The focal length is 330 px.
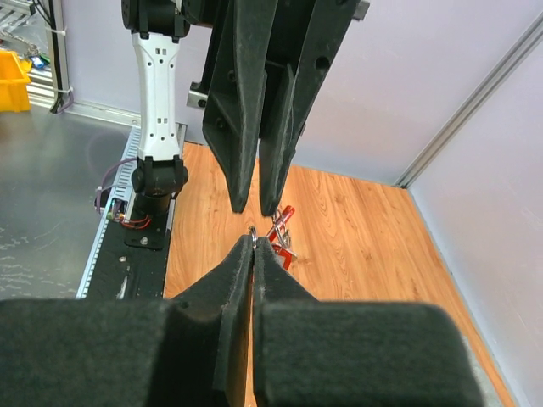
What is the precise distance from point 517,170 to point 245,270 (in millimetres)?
886

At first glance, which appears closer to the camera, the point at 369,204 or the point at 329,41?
the point at 329,41

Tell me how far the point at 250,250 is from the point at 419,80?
35.00 inches

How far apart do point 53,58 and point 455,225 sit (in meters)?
1.07

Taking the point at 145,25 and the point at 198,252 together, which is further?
the point at 198,252

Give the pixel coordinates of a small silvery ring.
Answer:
(252, 228)

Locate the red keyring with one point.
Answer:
(282, 218)

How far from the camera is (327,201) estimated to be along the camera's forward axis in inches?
34.82

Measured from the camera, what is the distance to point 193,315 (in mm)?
41

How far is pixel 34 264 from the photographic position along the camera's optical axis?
52.3 centimetres

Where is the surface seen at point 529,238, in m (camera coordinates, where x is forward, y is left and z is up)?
(0.710, -0.568, -0.081)

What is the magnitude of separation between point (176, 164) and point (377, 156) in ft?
2.22

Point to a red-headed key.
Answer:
(288, 253)

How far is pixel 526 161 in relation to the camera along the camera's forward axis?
2.441ft

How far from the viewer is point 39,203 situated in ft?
1.95

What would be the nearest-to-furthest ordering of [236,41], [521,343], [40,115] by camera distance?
[236,41]
[521,343]
[40,115]

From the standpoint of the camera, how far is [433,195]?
99.0 centimetres

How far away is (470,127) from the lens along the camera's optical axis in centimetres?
90.2

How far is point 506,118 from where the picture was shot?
80.5 cm

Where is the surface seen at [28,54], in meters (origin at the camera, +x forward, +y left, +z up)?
(0.862, 0.634, 0.387)
